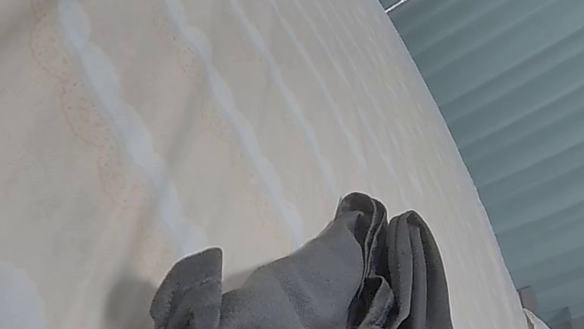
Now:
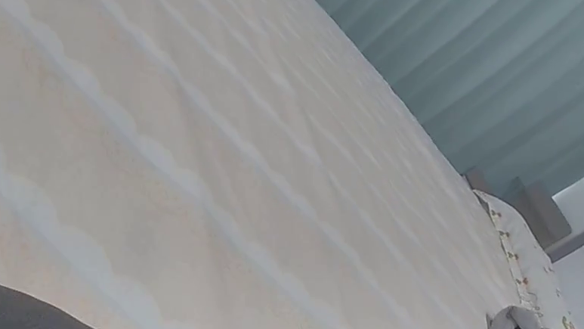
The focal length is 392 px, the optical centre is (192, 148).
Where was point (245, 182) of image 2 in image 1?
hidden
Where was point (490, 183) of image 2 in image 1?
[540, 306]
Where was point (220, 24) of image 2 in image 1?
[385, 129]
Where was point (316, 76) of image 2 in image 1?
[433, 182]
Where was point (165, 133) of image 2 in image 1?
hidden
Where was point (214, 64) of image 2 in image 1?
[384, 169]
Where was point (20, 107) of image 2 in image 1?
[308, 196]
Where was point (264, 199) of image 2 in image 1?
hidden
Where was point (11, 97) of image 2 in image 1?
[303, 188]
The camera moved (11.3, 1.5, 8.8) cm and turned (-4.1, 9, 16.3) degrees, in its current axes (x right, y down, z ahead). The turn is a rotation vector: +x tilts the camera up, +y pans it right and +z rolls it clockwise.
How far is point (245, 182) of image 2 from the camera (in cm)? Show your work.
Same point in image 1: hidden, so can't triangulate
Depth ≈ 24.5 cm
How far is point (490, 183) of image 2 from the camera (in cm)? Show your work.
Same point in image 1: (540, 306)
Lens distortion: too large to triangulate
Depth ≈ 146.5 cm
